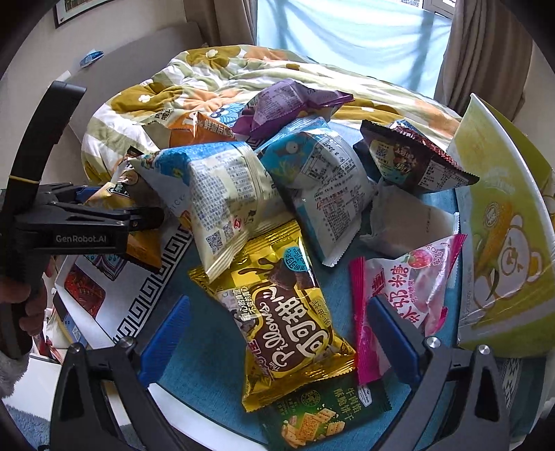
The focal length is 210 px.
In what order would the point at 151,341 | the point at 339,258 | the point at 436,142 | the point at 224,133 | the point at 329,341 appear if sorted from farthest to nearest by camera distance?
the point at 436,142
the point at 224,133
the point at 339,258
the point at 329,341
the point at 151,341

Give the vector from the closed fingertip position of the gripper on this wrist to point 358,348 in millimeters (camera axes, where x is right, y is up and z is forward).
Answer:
(59, -48, 7)

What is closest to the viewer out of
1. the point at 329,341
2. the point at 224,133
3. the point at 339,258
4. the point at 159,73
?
the point at 329,341

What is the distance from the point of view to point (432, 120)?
0.60m

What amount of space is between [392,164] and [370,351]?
16.5cm

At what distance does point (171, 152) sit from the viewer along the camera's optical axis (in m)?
0.12

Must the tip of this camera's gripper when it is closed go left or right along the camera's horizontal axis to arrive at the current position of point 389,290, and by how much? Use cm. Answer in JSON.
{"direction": "right", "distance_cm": 7.9}

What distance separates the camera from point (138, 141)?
591 mm

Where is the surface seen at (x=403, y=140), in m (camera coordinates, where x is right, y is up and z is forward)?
(0.107, 0.082, 0.147)

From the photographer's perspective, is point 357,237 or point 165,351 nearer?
point 165,351

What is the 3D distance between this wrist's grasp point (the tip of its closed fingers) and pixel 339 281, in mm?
63

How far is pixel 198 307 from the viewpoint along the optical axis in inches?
6.11

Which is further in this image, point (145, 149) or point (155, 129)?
point (145, 149)

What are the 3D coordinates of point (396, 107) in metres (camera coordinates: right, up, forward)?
(0.461, 0.499, 0.626)

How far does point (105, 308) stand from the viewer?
0.491ft

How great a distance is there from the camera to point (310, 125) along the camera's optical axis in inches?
6.74

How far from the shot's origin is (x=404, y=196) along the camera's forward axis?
177mm

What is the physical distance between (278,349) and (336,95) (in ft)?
0.78

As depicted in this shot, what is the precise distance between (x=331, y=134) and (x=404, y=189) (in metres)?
0.10

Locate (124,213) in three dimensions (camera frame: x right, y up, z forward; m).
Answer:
(-0.107, 0.015, 0.118)

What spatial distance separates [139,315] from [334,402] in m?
0.17

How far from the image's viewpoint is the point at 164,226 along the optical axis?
0.634ft

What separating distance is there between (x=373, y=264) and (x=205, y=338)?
148 mm

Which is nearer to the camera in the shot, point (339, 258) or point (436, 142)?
point (339, 258)

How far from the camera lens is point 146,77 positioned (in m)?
0.72

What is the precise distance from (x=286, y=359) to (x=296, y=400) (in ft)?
0.15

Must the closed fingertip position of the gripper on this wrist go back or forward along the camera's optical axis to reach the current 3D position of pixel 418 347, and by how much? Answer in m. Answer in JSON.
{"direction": "back", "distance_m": 0.068}
